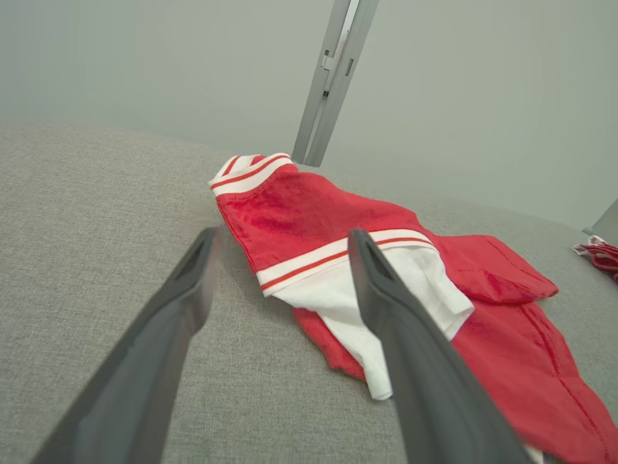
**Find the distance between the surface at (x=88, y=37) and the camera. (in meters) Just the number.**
0.57

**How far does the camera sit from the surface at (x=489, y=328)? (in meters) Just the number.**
0.27

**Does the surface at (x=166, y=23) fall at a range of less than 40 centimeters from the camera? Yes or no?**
No.

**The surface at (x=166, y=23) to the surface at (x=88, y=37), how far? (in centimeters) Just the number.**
16

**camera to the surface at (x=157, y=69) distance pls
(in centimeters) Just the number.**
63

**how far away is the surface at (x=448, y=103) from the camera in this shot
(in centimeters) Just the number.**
76

